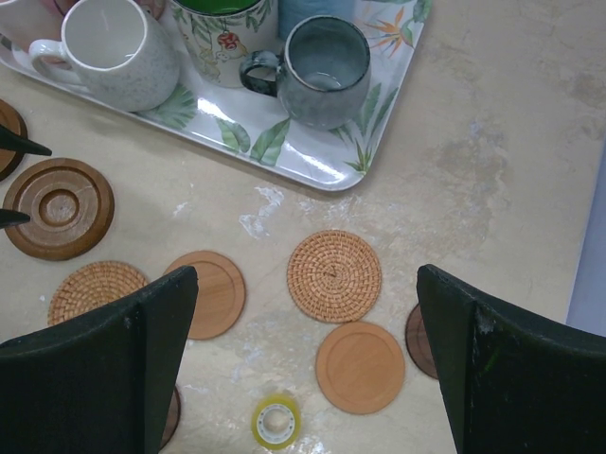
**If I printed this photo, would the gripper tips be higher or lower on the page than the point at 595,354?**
higher

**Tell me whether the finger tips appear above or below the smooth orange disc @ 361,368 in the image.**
above

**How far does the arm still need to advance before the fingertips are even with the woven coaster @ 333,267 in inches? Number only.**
5.4

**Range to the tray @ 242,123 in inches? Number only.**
16.4

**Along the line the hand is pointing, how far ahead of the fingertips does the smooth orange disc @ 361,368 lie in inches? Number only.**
1.8

